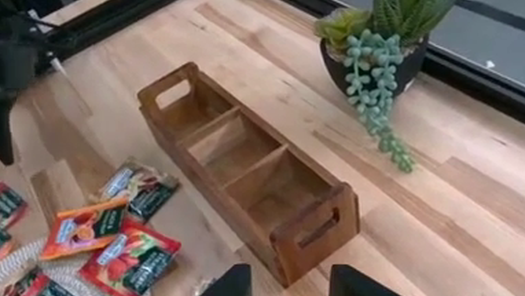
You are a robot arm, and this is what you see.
In the camera's frame, moving the orange sachet already at (87,226) to where the potted succulent at (374,40) is takes 0.262 m to the right, 0.163 m up and 0.030 m back.
For the red strawberry sachet at (124,270) to get to the potted succulent at (374,40), it must be dragged across the image to the right.
The vertical direction in the picture that takes the wooden three-compartment tray at (297,187) to the potted succulent at (374,40) is up.
